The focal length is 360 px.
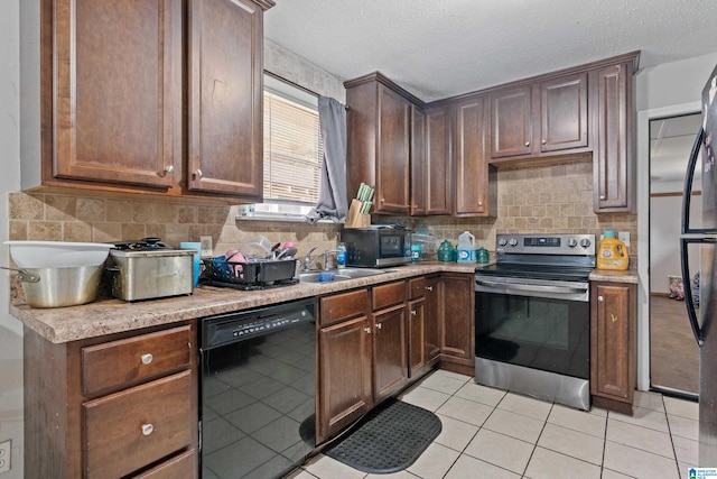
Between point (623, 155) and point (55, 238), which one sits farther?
point (623, 155)

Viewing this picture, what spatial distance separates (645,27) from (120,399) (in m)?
3.34

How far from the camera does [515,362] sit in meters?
2.70

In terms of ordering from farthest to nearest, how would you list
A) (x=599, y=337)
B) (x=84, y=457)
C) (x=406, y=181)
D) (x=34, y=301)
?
(x=406, y=181) > (x=599, y=337) > (x=34, y=301) > (x=84, y=457)

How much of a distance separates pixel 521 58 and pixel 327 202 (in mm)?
1800

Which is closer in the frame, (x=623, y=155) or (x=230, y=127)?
(x=230, y=127)

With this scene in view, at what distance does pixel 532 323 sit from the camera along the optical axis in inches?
103

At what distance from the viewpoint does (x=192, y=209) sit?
79.6 inches

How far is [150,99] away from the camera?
153 cm

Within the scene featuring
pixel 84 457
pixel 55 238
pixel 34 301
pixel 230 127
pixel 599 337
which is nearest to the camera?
pixel 84 457

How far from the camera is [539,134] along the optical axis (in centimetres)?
301

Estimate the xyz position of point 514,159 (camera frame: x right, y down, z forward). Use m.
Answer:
(1.35, -0.69, 3.15)

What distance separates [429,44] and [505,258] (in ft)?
6.36

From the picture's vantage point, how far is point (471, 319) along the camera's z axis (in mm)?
2967

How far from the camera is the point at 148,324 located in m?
1.21

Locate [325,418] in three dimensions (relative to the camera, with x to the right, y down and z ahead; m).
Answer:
(-0.18, 0.95, 1.93)

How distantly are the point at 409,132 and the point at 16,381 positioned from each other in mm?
3080

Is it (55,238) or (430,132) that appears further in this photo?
(430,132)

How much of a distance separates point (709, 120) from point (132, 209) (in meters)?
2.33

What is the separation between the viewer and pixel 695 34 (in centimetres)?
236

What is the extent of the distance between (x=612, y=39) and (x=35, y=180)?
10.8 feet

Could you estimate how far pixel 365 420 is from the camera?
231 centimetres

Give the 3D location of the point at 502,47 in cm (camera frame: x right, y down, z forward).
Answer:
(101, -134, 254)
